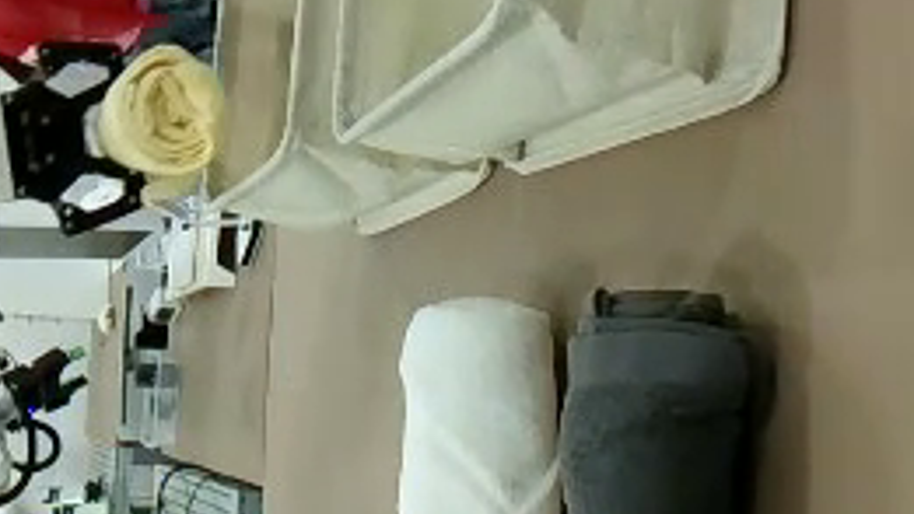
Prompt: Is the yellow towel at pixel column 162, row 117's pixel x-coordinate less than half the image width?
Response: yes

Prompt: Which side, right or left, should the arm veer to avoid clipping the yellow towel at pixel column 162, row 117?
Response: right

